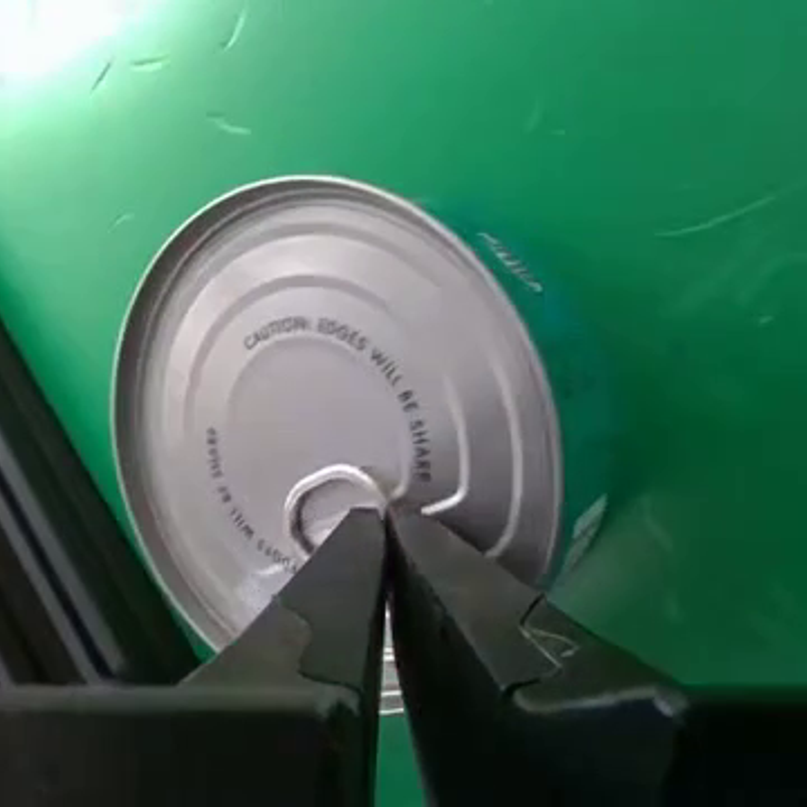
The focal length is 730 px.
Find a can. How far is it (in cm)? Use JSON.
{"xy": [362, 370], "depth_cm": 11.1}
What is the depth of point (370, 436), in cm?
11.1
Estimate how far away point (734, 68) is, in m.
0.10
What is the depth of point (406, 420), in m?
0.11
